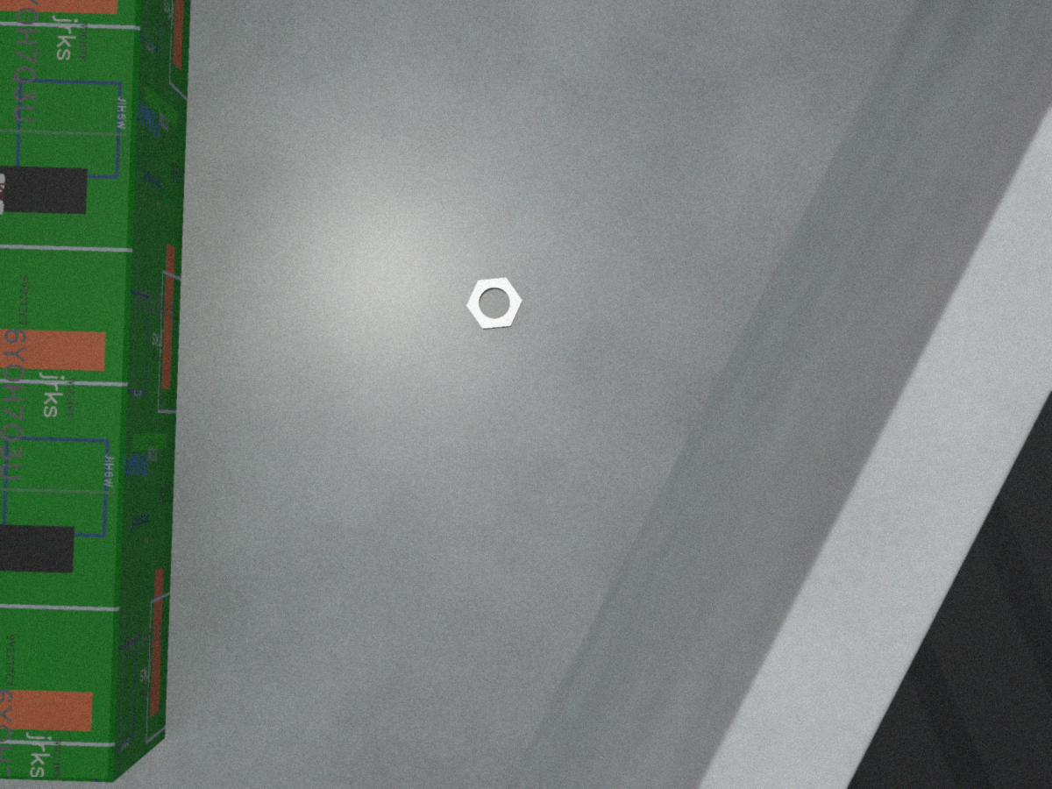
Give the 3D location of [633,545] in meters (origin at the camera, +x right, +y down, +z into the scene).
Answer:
(0.022, 0.030, 0.307)

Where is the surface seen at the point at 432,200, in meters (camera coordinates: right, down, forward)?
(-0.019, -0.040, 0.311)

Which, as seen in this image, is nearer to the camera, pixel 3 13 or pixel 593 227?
pixel 3 13

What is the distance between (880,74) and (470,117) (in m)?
0.083

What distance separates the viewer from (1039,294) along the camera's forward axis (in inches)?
5.65

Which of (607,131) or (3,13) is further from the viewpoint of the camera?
(607,131)

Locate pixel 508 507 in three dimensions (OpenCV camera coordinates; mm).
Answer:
(-3, 23, 310)

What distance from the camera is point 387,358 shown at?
0.311 m

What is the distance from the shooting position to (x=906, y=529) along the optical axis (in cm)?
14.3

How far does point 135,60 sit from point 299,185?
0.160 feet

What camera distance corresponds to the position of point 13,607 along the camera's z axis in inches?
10.62

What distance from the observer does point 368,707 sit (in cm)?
30.9

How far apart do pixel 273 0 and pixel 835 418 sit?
18.7 centimetres

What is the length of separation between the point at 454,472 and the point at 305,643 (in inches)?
1.81

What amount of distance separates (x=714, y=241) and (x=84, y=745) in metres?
0.155

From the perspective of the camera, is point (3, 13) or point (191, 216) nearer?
point (3, 13)

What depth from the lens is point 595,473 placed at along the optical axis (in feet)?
1.017

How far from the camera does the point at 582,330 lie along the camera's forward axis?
31.1 cm

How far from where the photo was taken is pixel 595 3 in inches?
12.29

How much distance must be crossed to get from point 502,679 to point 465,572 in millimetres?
23

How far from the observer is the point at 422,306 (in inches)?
12.24
